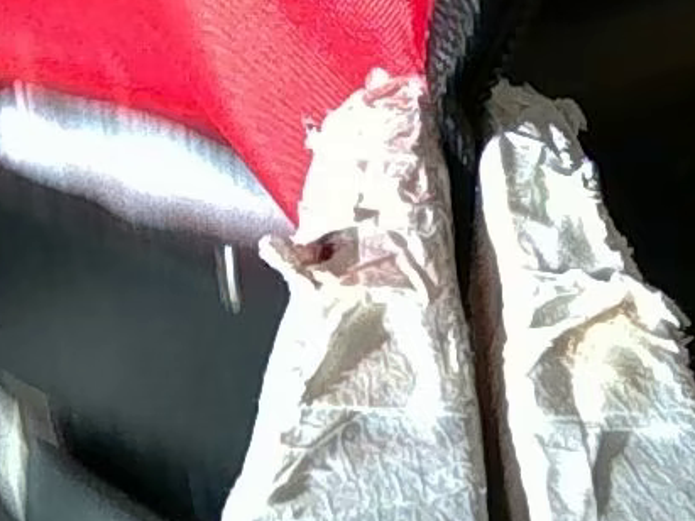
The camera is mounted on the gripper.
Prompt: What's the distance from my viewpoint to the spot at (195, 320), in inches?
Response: The depth is 10.3in.

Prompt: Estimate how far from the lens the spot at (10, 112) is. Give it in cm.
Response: Roughly 29.7cm from the viewpoint.

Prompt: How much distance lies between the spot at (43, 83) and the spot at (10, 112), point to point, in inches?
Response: approx 0.7in

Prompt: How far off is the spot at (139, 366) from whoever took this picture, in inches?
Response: About 10.9in from the camera.

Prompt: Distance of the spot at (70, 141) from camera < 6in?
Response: No

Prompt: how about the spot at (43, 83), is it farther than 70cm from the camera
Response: No

